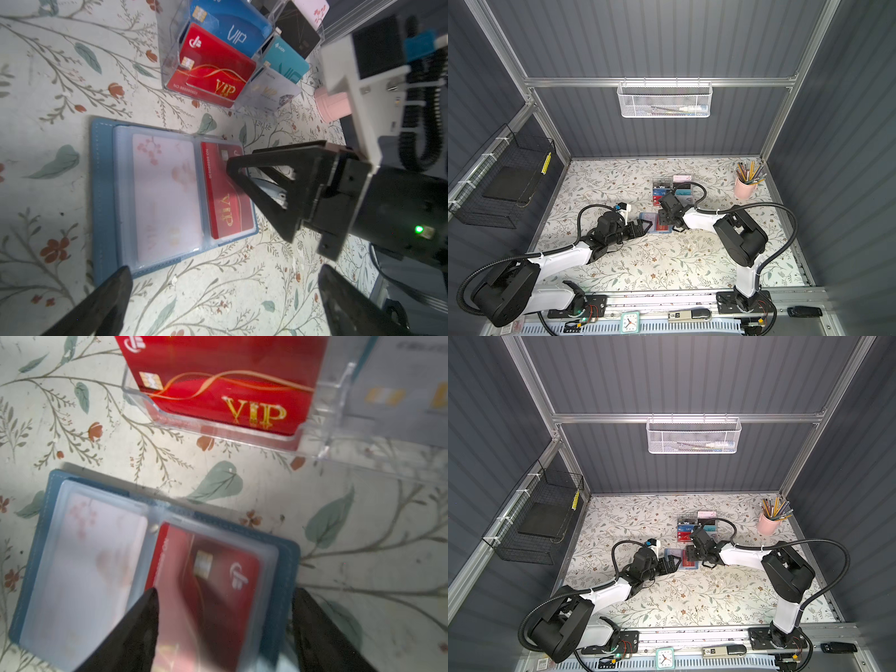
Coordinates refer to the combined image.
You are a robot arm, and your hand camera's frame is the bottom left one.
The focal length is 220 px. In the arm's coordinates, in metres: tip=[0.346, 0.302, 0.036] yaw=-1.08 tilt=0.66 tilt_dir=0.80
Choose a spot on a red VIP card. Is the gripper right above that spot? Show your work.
Red VIP card: pixel (216, 572)
Where the gripper would land: (229, 593)
Gap right in the picture ≈ -0.007 m
Gap up in the picture ≈ 0.008 m
Picture right, in the arm's axes = (cos(yaw), sin(yaw)) = (cos(-1.08), sin(-1.08)) = (0.471, -0.882)
Picture up, in the arm's axes = (-sin(yaw), cos(yaw)) = (0.882, 0.471)
Move = gap right · picture right + gap up · picture up = -0.007 · (0.471, -0.882) + 0.008 · (0.882, 0.471) = (0.004, 0.010) m
Target = tip + move = (0.346, 0.302) + (0.004, 0.010) = (0.350, 0.312) m
Distance to move = √(0.004² + 0.010²) = 0.011 m
Lined up (within 0.02 m)? 0.011 < 0.02, so yes
